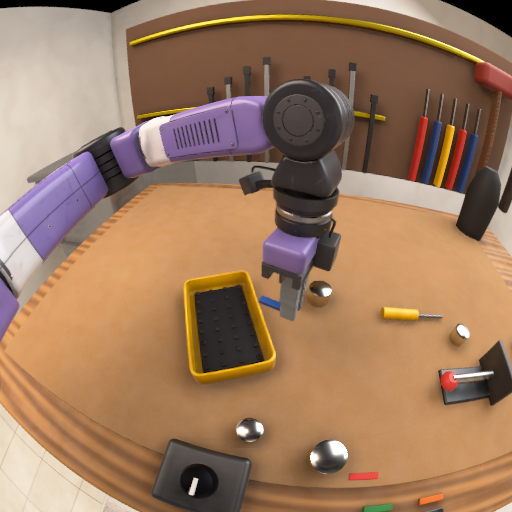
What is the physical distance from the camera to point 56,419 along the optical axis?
28.5 centimetres

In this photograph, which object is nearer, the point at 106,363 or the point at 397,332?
the point at 106,363

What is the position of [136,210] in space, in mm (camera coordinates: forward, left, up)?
(908, 488, 186)

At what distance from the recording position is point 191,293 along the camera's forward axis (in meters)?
0.56

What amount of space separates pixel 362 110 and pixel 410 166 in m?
0.43

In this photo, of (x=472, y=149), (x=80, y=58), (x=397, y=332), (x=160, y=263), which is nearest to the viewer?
(x=397, y=332)

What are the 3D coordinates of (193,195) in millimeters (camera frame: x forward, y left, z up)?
(989, 264, 255)

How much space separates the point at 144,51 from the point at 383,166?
1570 mm

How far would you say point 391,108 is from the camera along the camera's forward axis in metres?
0.98

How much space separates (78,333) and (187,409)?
1.070 ft

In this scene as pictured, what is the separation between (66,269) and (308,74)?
4.445ft

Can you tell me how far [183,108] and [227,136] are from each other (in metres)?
1.26

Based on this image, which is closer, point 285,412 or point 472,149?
point 285,412

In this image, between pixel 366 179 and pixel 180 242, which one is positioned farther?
pixel 366 179

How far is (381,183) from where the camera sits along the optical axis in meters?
2.18

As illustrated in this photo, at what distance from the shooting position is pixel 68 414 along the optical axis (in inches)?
11.86

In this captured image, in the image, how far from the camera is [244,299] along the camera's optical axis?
530 millimetres

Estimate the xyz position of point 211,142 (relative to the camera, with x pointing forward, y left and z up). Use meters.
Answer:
(0.235, 0.047, 0.119)

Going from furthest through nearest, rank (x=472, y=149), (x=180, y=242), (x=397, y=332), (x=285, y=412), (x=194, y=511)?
(x=472, y=149)
(x=180, y=242)
(x=397, y=332)
(x=285, y=412)
(x=194, y=511)

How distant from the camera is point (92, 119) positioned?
72.03 inches

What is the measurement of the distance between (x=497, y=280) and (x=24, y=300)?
2906mm

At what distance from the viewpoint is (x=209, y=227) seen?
0.78m

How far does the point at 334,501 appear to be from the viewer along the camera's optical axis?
0.713 feet
